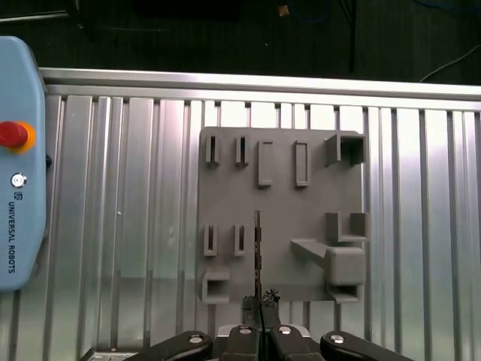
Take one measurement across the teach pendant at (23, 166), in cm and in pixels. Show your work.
Real size: about 28.3 cm
Edge pixels: (23, 42), (23, 286)
Size in the image = 286 - 42 = 244 px
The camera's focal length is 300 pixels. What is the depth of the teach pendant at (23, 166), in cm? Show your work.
Distance = focal length * real size / size in the image = 300 * 28.3 / 244 = 34.8 cm
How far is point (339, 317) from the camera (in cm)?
37.7
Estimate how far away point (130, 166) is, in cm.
37.6
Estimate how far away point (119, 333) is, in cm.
36.1
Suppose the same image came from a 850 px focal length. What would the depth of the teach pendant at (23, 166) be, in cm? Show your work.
Distance = focal length * real size / size in the image = 850 * 28.3 / 244 = 98.6 cm
